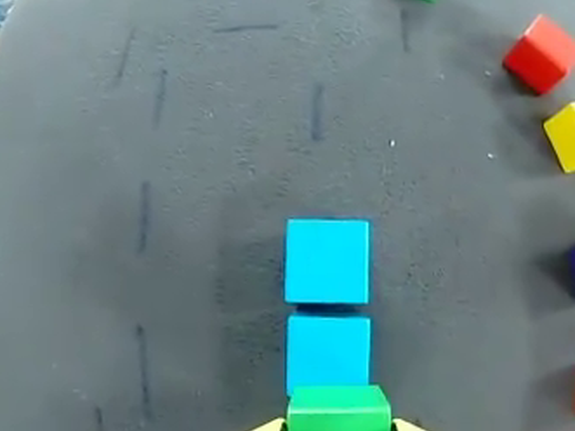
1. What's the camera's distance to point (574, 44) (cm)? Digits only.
13.9
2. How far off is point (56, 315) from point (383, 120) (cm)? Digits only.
19.9
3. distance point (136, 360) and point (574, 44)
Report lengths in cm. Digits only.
28.3
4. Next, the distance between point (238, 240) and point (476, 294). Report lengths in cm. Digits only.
11.2
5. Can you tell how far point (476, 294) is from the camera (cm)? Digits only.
14.8
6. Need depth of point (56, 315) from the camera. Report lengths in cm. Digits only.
16.9
